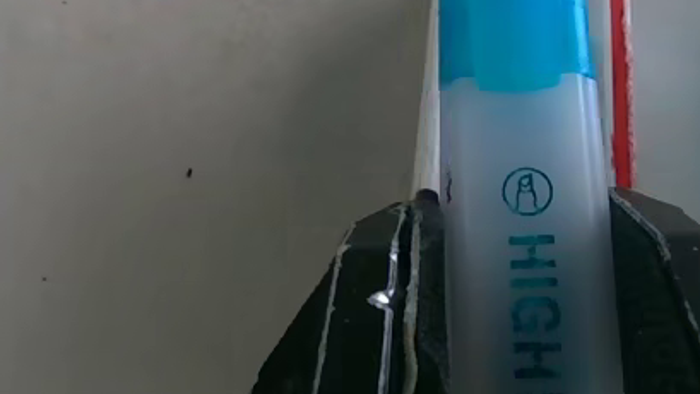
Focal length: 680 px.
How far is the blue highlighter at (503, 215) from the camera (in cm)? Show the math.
True size ≈ 2.1 cm
Edge pixels: (445, 219), (607, 209)
Size in the image = √((607 - 445)² + (219 - 209)²) = 162 px
Depth = focal length · true size / size in the image = 680 · 2.1 / 162 = 8.8 cm
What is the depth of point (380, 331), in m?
0.07
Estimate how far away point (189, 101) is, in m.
0.14
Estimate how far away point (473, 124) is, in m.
0.09
